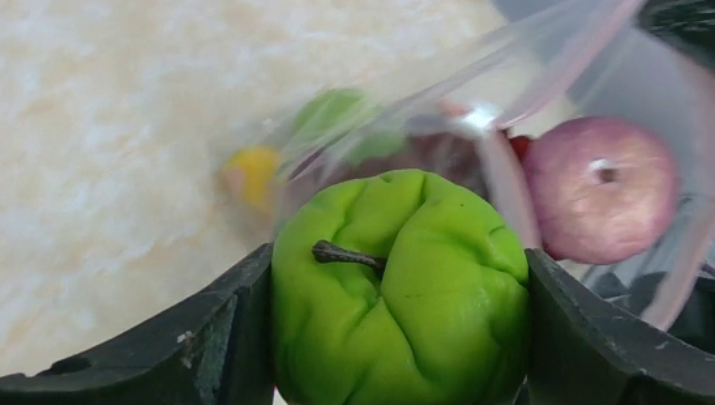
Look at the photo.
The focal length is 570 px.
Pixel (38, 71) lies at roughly 0.416 meters from the camera.
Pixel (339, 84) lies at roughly 0.529 meters from the camera.
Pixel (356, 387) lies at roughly 0.108 meters from the camera.
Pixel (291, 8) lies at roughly 0.539 meters from the camera.
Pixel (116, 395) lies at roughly 0.063 meters from the camera.
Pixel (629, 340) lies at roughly 0.084 meters from the camera.
